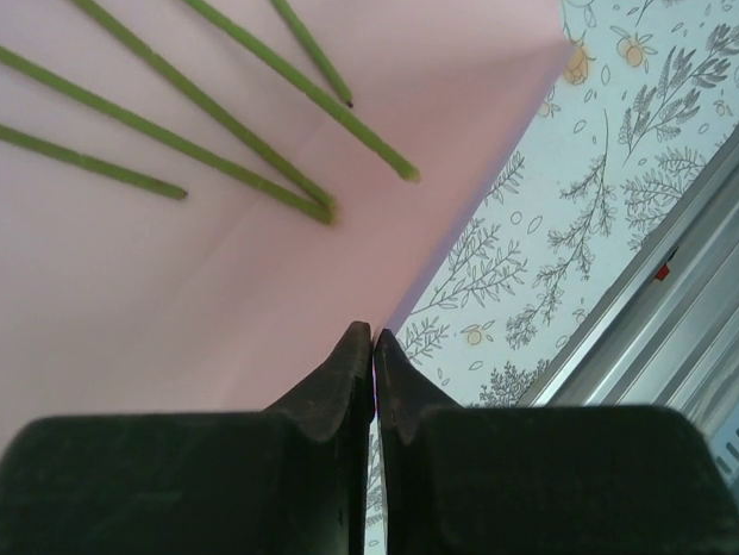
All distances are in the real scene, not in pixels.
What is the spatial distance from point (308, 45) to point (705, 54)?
0.729 feet

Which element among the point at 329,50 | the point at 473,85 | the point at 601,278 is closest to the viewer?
the point at 329,50

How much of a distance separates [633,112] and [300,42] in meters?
0.18

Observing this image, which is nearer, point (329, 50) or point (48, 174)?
point (48, 174)

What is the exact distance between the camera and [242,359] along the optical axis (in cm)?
19.9

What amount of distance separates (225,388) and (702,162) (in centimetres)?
28.3

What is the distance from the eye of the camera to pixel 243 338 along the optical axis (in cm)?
19.8

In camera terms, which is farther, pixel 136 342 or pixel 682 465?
pixel 136 342

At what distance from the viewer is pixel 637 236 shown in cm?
25.4

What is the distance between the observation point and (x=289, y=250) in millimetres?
200

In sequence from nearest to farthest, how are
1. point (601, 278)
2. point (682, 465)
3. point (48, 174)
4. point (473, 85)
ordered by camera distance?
point (682, 465) < point (48, 174) < point (473, 85) < point (601, 278)

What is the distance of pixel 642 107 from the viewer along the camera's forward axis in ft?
0.81

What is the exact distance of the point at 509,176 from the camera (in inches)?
8.96

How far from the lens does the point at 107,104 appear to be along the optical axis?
17.5 centimetres

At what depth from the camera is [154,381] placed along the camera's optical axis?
0.19 meters

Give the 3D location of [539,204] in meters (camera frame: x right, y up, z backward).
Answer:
(0.086, 0.037, -0.234)

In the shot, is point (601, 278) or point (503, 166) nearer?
point (503, 166)

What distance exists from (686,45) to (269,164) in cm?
23.6

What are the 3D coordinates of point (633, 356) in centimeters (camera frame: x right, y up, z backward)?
(14.9, -4.5, -26.1)

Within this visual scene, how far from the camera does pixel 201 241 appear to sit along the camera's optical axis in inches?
7.46

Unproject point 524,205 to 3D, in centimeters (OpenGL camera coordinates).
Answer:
(7.7, 3.6, -23.1)

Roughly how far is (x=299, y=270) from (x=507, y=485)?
177mm

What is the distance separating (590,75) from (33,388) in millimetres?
289
